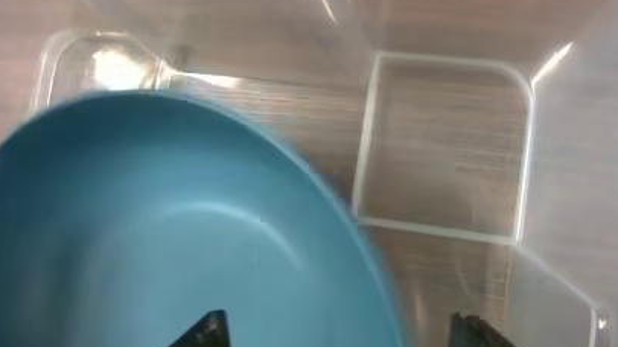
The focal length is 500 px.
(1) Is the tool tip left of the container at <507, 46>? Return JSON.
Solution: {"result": true}
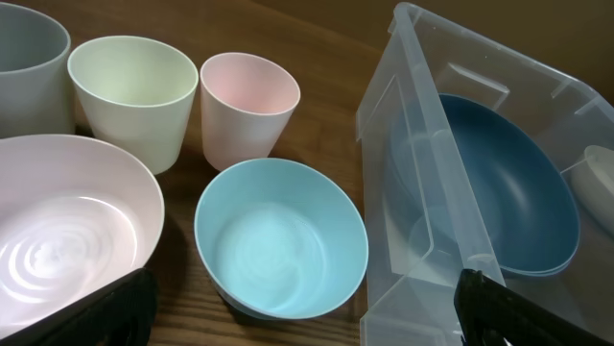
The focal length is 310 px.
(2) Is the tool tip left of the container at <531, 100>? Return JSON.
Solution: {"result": true}
